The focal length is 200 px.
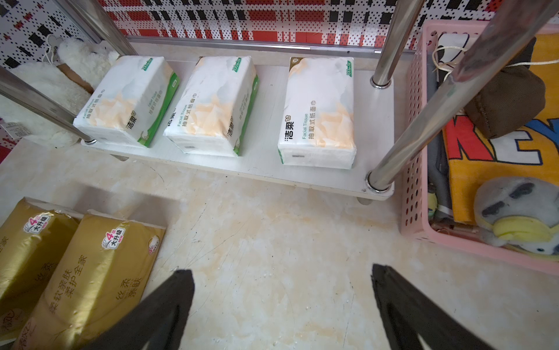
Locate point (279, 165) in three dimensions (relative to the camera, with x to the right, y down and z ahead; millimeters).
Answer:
(-3, -9, 277)

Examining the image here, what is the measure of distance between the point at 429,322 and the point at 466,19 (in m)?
0.56

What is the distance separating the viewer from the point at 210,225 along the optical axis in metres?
0.32

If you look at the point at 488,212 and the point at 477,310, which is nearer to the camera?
the point at 488,212

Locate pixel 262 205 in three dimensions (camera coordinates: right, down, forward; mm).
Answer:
(-32, 51, 327)

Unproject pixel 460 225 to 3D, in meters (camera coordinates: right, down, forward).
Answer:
(0.223, 0.062, 0.243)

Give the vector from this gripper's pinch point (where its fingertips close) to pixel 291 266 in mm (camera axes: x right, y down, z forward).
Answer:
(15, 77, 190)

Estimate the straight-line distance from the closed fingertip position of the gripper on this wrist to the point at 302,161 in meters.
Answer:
0.17

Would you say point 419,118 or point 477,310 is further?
point 477,310

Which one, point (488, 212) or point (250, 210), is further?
point (250, 210)

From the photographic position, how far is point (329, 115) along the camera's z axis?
0.744 feet

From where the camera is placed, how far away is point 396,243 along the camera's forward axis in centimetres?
28.0

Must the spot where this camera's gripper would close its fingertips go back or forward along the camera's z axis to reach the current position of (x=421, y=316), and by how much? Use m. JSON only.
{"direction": "back", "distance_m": 0.031}

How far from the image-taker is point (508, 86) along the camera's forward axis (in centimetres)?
23.1

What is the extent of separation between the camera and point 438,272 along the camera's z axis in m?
0.26

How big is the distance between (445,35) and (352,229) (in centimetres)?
33.3

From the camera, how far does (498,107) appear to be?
9.18 inches

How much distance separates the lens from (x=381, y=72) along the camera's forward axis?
0.29 meters

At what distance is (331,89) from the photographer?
244 mm

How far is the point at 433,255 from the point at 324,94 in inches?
9.93

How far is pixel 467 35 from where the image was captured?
0.32 metres

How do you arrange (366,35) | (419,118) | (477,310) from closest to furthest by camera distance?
(419,118)
(477,310)
(366,35)

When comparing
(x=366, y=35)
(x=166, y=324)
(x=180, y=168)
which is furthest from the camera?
(x=366, y=35)

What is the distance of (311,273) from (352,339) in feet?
0.27

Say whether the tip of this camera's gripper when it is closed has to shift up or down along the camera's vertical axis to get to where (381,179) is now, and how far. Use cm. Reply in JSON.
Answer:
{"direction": "up", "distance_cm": 4.3}

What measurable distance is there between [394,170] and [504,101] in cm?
17.1

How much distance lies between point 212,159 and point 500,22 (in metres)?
0.29
